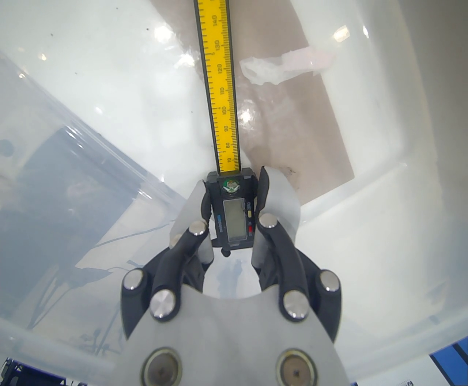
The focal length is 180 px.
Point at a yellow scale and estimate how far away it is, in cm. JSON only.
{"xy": [212, 12], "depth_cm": 8.0}
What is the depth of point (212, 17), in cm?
8.1
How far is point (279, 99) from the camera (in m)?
0.106
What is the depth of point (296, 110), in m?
0.108
